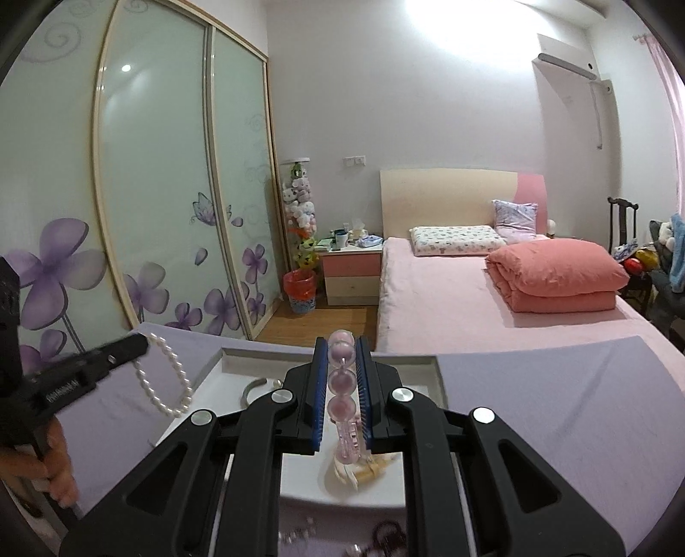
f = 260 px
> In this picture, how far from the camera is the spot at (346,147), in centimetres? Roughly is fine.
roughly 196 cm
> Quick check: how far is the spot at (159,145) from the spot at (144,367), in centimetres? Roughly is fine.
roughly 107 cm
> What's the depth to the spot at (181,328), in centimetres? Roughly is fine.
roughly 111 cm
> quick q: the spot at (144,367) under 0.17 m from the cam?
no
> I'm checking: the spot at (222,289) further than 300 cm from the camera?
no
